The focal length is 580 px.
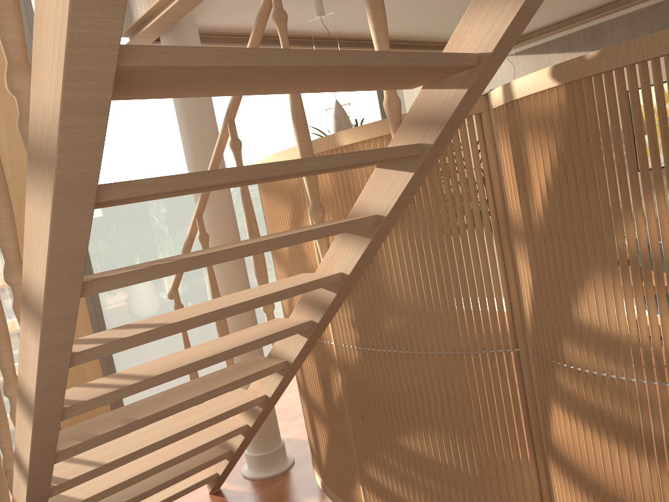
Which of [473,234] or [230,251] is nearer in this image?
[230,251]

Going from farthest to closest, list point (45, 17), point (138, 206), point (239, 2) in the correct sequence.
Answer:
point (138, 206)
point (239, 2)
point (45, 17)

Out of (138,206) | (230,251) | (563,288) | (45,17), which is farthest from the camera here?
(138,206)

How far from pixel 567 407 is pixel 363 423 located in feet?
2.78

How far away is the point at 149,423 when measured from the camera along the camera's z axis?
1.88 m

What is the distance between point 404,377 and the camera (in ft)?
6.61

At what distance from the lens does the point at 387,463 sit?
216cm

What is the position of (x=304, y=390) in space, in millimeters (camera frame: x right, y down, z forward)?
(-139, 639, 2653)

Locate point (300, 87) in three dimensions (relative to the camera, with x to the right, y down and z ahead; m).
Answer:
(-0.07, -0.34, 1.21)

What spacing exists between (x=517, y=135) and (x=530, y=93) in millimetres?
134

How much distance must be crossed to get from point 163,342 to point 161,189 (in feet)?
12.7

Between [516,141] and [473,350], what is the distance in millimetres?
670

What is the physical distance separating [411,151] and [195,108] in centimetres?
183

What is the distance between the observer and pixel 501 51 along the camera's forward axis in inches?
52.5

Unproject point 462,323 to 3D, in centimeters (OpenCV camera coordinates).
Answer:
(41, 23, 185)

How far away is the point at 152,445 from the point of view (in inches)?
82.5

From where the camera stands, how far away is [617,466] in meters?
1.50

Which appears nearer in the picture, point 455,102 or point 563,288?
point 455,102

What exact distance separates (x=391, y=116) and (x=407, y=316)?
0.70 meters

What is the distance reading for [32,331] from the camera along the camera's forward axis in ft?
3.97

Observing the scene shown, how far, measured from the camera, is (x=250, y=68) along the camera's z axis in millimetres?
964

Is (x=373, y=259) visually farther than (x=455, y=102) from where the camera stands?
Yes

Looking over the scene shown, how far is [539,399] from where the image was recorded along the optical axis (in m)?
1.75
